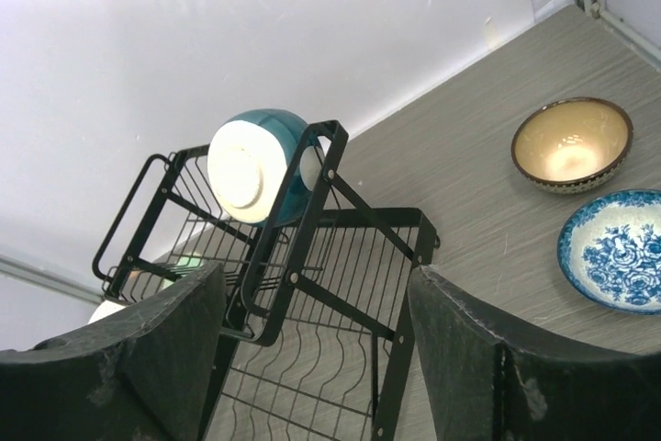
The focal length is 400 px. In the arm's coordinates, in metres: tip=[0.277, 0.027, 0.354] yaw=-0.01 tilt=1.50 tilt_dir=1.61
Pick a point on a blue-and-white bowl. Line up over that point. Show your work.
Blue-and-white bowl: pixel (638, 238)
Where the gripper would land: (519, 411)
Gap right in the image ≈ 0.151 m
Gap up in the image ≈ 0.134 m
Image right, in the arm's axes = (cos(yaw), sin(yaw)) = (cos(-0.01), sin(-0.01)) = (1.000, -0.010)
Image up, in the arm's axes = (-sin(yaw), cos(yaw)) = (0.010, 1.000)
Move = gap right × image right + gap up × image up = 0.151 × (1.000, -0.010) + 0.134 × (0.010, 1.000) = (0.152, 0.132) m
Target = tip + move = (0.277, 0.027) + (0.152, 0.132) = (0.429, 0.159) m
Length of the move = √(0.152² + 0.132²) = 0.201 m
Lined up to begin with (within 0.02 m)? 0.201 ≥ 0.02, so no
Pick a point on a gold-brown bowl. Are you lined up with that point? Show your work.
Gold-brown bowl: pixel (573, 137)
Where the gripper would land: (519, 411)
Gap right in the image ≈ 0.139 m
Gap up in the image ≈ 0.265 m
Image right, in the arm's axes = (cos(yaw), sin(yaw)) = (cos(-0.01), sin(-0.01)) = (1.000, -0.010)
Image up, in the arm's axes = (-sin(yaw), cos(yaw)) = (0.010, 1.000)
Move = gap right × image right + gap up × image up = 0.139 × (1.000, -0.010) + 0.265 × (0.010, 1.000) = (0.142, 0.264) m
Target = tip + move = (0.277, 0.027) + (0.142, 0.264) = (0.419, 0.291) m
Length of the move = √(0.142² + 0.264²) = 0.300 m
Lined up (within 0.02 m)? 0.300 ≥ 0.02, so no
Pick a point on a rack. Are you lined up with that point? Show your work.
Rack: pixel (313, 354)
Where the gripper would land: (519, 411)
Gap right in the image ≈ -0.244 m
Gap up in the image ≈ 0.099 m
Image right, in the arm's axes = (cos(yaw), sin(yaw)) = (cos(-0.01), sin(-0.01)) = (1.000, -0.010)
Image up, in the arm's axes = (-sin(yaw), cos(yaw)) = (0.010, 1.000)
Move = gap right × image right + gap up × image up = -0.244 × (1.000, -0.010) + 0.099 × (0.010, 1.000) = (-0.243, 0.101) m
Target = tip + move = (0.277, 0.027) + (-0.243, 0.101) = (0.034, 0.128) m
Length of the move = √((-0.243)² + 0.101²) = 0.263 m
Lined up (within 0.02 m)? 0.263 ≥ 0.02, so no
